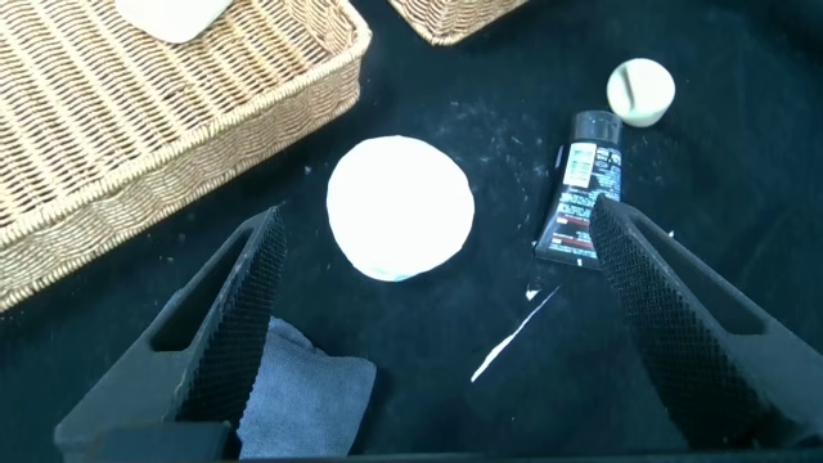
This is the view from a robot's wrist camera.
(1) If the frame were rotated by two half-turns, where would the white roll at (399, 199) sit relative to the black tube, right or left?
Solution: left
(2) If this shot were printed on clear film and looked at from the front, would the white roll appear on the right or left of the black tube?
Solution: left
